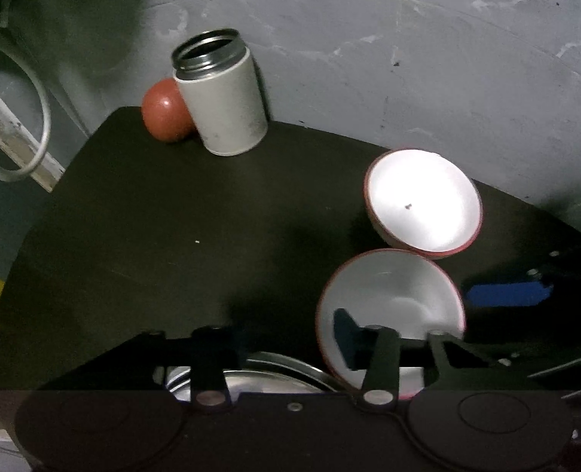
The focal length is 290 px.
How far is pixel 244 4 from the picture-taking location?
169 mm

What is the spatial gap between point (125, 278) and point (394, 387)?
0.232 meters

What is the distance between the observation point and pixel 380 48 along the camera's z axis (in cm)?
16.8

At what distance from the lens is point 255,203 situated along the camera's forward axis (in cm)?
23.6

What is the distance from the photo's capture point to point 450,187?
0.193 metres

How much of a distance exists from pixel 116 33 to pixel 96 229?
0.745 ft

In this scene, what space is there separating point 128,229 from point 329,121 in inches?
8.50

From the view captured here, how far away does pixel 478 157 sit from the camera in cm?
20.9

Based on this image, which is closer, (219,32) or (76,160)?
(219,32)

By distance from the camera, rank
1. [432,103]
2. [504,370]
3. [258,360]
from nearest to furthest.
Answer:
[504,370] < [258,360] < [432,103]

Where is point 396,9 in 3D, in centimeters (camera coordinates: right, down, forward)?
(6.8, -14.9, 13.5)

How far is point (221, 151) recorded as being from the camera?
259 millimetres

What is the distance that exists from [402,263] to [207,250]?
0.477ft

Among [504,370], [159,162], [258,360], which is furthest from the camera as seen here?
[159,162]

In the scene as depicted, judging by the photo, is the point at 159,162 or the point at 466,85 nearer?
the point at 466,85

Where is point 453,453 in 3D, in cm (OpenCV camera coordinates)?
(2.9, 3.9, 3.4)

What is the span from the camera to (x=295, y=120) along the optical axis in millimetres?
274

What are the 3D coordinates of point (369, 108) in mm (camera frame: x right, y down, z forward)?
(67, -110, 225)

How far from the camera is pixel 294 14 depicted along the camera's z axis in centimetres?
16.7

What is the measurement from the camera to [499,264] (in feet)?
0.616

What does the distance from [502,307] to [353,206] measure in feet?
0.482

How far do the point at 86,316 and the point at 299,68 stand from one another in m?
0.290

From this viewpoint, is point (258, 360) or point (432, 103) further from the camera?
point (432, 103)
